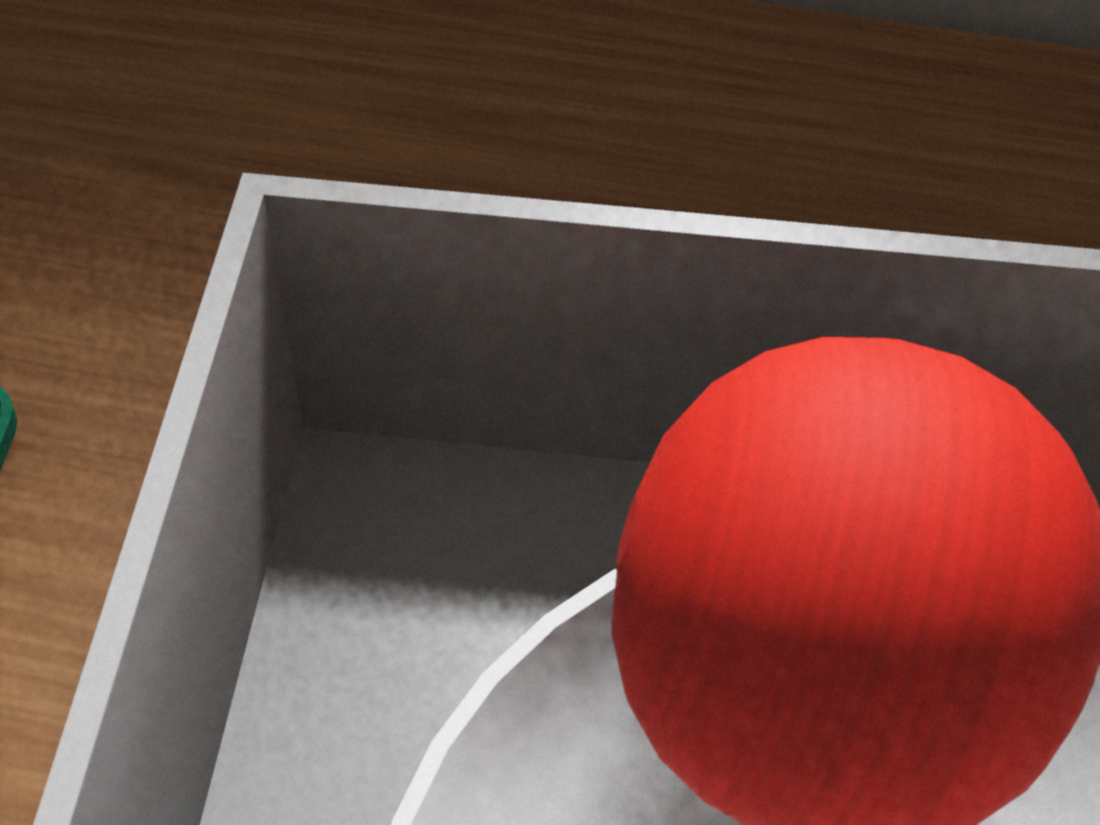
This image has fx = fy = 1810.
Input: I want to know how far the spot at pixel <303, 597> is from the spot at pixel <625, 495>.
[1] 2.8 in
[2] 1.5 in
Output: 1
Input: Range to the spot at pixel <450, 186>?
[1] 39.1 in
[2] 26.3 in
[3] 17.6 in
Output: 3
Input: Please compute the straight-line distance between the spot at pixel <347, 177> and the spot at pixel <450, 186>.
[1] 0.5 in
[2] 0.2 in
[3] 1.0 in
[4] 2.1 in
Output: 3
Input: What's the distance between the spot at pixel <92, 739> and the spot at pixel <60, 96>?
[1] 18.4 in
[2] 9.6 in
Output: 2
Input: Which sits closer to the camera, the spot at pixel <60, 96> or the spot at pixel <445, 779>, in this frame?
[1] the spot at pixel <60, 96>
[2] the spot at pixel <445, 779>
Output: 2
